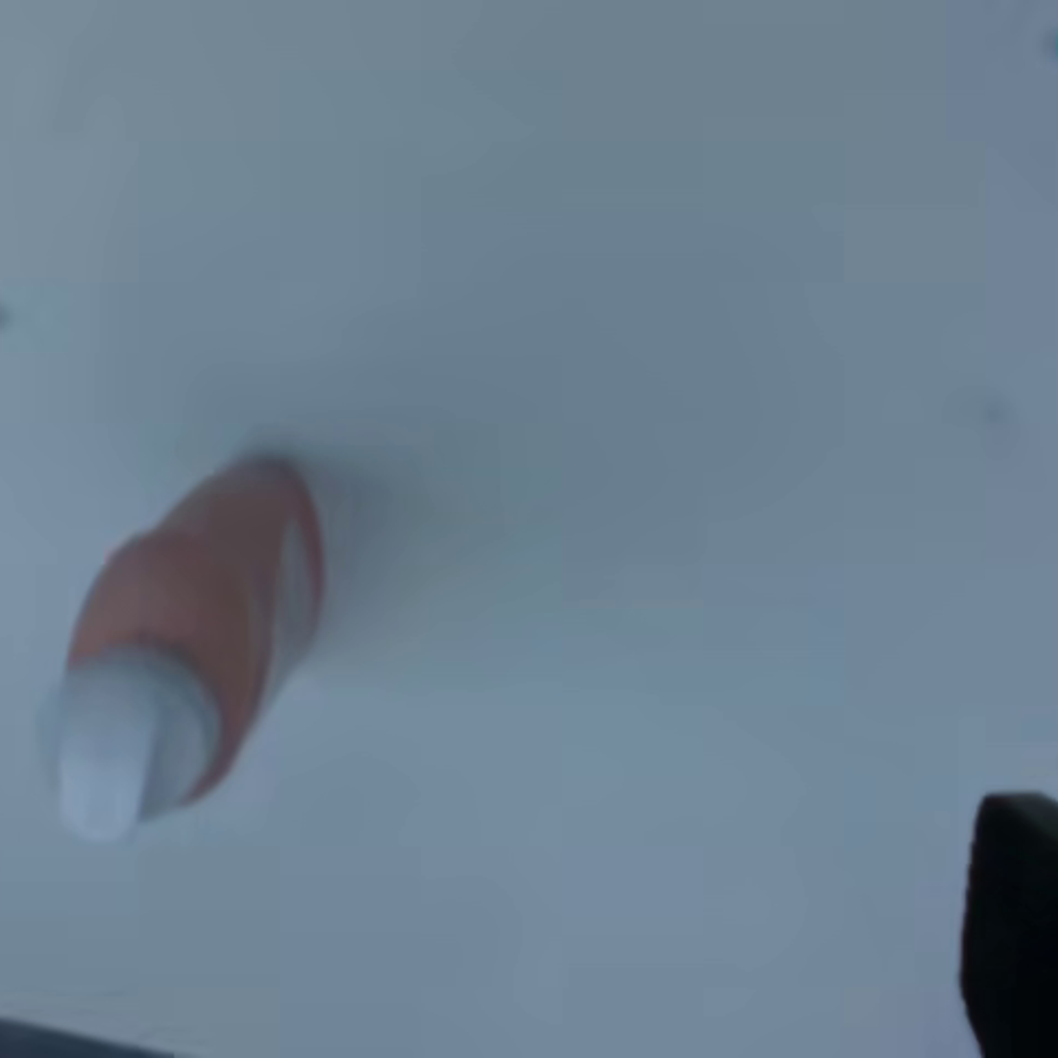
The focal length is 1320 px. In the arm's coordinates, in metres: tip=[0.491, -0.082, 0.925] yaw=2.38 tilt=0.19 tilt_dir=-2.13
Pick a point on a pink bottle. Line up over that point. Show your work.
Pink bottle: pixel (168, 743)
Going straight down, the gripper lands at: (469, 496)
Gap right in the image ≈ -0.049 m
Gap up in the image ≈ -0.022 m
Image right, in the arm's axes = (cos(yaw), sin(yaw)) = (cos(2.38), sin(2.38)) = (-0.724, 0.690)
Image up, in the arm's axes = (-sin(yaw), cos(yaw)) = (-0.690, -0.724)
Move = gap right × image right + gap up × image up = -0.049 × (-0.724, 0.690) + (-0.022) × (-0.690, -0.724) = (0.051, -0.018) m
Goal = tip + move = (0.491, -0.082) + (0.051, -0.018) = (0.542, -0.100) m
Distance to move = √(0.051² + (-0.018)²) = 0.054 m
Lined up already (within 0.02 m)? 0.054 ≥ 0.02, so no
